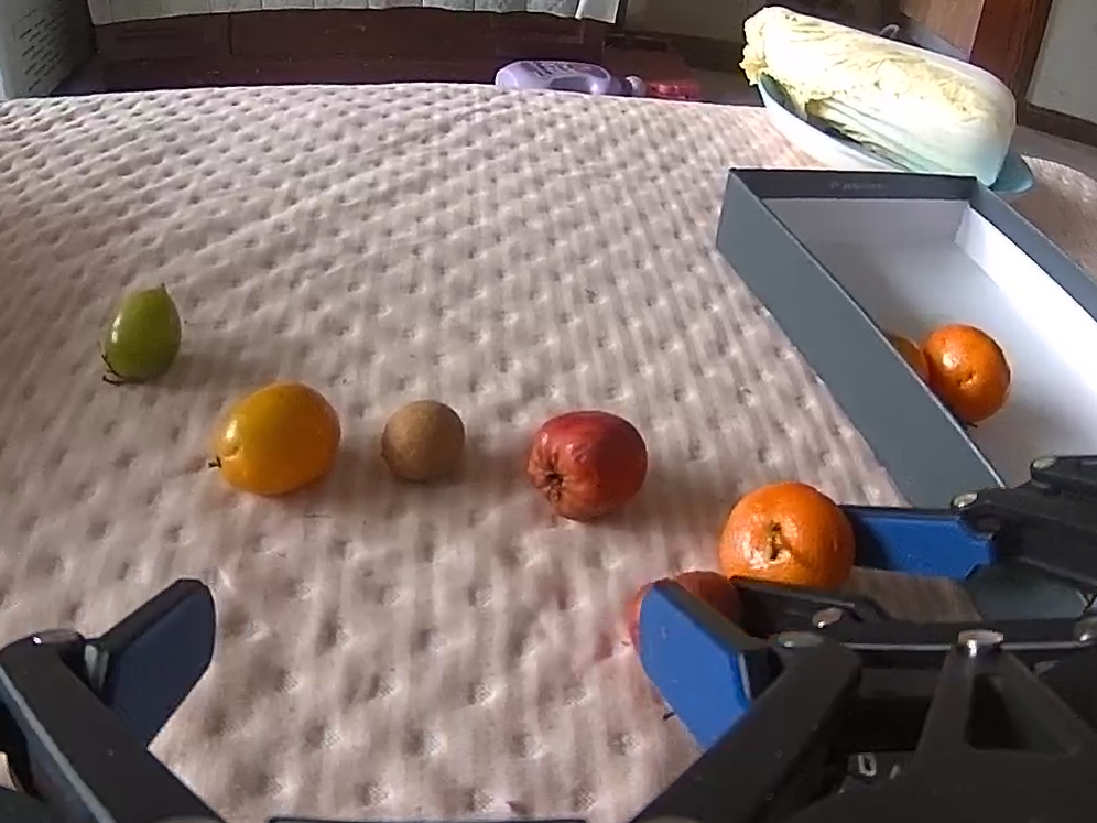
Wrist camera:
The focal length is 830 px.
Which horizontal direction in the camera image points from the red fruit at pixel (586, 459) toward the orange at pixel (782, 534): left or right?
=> right
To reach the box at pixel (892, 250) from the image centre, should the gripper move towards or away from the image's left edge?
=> away from
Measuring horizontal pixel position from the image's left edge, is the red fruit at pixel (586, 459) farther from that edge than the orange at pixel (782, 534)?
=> no
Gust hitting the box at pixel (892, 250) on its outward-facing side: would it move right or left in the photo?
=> left
